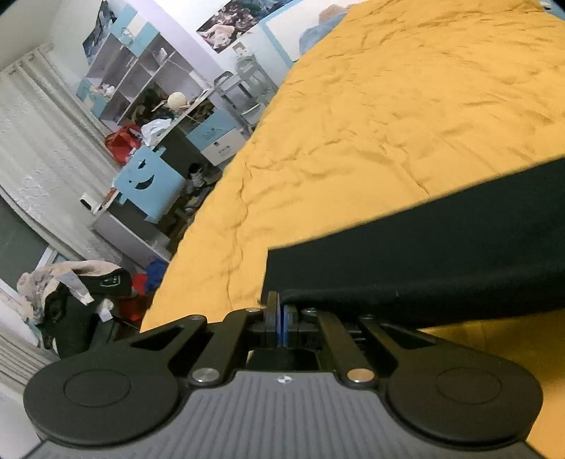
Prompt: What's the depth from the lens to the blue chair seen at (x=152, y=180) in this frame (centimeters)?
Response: That's 159.0 cm.

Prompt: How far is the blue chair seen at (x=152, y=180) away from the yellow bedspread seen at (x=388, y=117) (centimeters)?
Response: Straight line: 155.9 cm.

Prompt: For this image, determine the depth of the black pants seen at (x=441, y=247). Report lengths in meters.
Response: The depth is 0.263 m.

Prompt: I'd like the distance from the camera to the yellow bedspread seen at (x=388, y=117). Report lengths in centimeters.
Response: I'd say 49.5 cm.

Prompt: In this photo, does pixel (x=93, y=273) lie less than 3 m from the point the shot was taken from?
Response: yes

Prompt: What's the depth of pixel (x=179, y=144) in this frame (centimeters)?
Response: About 201.3 cm from the camera.

